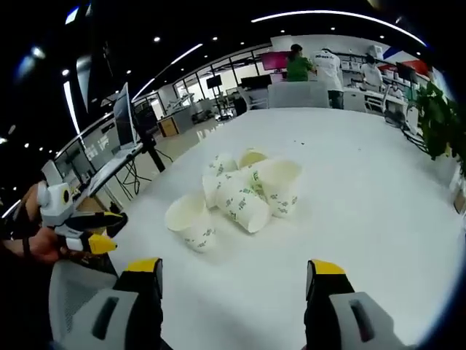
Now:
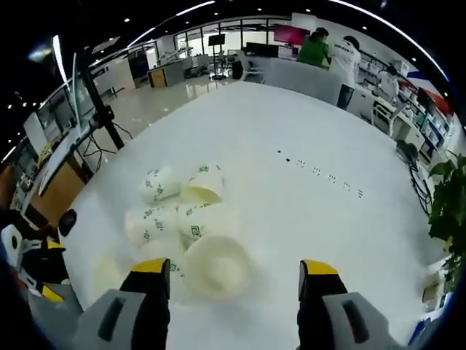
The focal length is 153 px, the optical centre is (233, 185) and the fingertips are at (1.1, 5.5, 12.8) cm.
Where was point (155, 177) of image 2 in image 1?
[216, 160]
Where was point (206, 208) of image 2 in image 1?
[260, 162]
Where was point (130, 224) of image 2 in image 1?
[207, 183]
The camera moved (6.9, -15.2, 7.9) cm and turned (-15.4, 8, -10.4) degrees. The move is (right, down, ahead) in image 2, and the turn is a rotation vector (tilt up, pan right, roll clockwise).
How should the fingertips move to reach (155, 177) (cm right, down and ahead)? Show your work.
Same point in image 1: (216, 160)
Lens distortion: small
With the camera's turn undone = (216, 160) rotated by (15.4, -8, 10.4) degrees = (201, 108)
Shift in y = 108 - 177 = -69 px
Pixels from centre = 108 - 185 = -77 px
Depth = (focal length * move down - pixels from centre * move ahead) / shift = (153 * (-15.2) - (-77) * 7.9) / (-69) = (-2325.6 - (-608.3)) / (-69) = -1717.3 / (-69) = 24.9 cm
Right of the camera: about -14.0 cm
Down from the camera: about -1.5 cm
Offset = (right, down, depth) - fingertips = (-14.0, -1.5, 24.9) - (1.1, 5.5, 12.8) = (-15.1, -7.0, 12.1) cm
Between the fingers? no
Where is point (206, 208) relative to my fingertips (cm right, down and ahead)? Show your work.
Same point in image 1: (260, 162)
Lens distortion: small
With the camera's turn undone = (260, 162) rotated by (15.4, -8, 10.4) degrees = (247, 122)
Shift in y = 122 - 208 = -86 px
Pixels from centre = 122 - 185 = -63 px
Depth = (focal length * move down - pixels from centre * move ahead) / shift = (153 * (-15.2) - (-63) * 7.9) / (-86) = (-2325.6 - (-497.7)) / (-86) = -1827.9 / (-86) = 21.3 cm
Right of the camera = (x - centre x) * depth / focal length = (206 - 233) * 21.3 / 153 = -3.8 cm
Down from the camera = (y - centre y) * depth / focal length = (208 - 185) * 21.3 / 153 = 3.2 cm
Offset = (right, down, depth) - fingertips = (-3.8, 3.2, 21.3) - (1.1, 5.5, 12.8) = (-4.9, -2.3, 8.5) cm
Between the fingers? no
